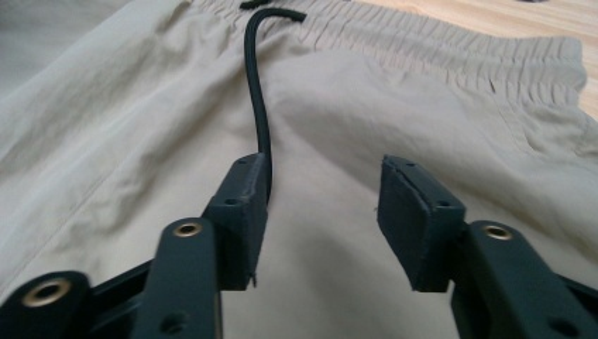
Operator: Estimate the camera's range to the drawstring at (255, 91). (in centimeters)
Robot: About 16.9 centimeters.
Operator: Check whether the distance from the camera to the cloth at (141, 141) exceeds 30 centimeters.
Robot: nope
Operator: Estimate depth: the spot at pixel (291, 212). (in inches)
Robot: It's 5.5 inches away.
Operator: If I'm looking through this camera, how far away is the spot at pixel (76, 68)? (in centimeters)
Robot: Depth: 17.4 centimeters.
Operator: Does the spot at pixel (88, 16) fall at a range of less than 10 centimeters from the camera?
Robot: nope
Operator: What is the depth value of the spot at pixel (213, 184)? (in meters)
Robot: 0.147 meters from the camera.
